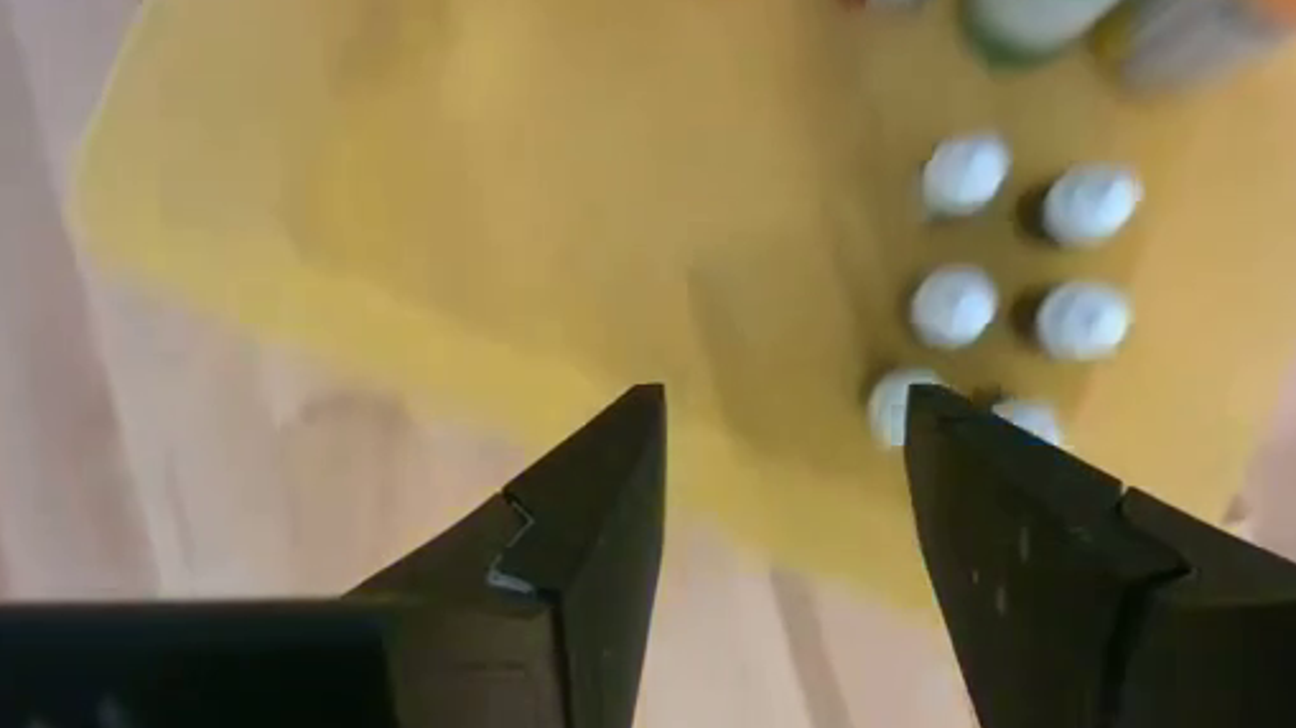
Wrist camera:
**Question:** For my lab report, what is the width of the white cap at x=958, y=296? Reply in plain English.
**Answer:** The white cap at x=958, y=296 has a width of 0.8 inches.

**Question:** What is the Euclidean distance between the yellow tray at x=510, y=164 and the white cap at x=958, y=296? Reply in plain English.
**Answer:** From the yellow tray at x=510, y=164 to the white cap at x=958, y=296 it is 5.2 inches.

**Question:** Compute the depth of the yellow tray in camera coordinates. Reply in plain English.
**Answer:** The z-distance from the camera to the yellow tray is 9.5 inches.

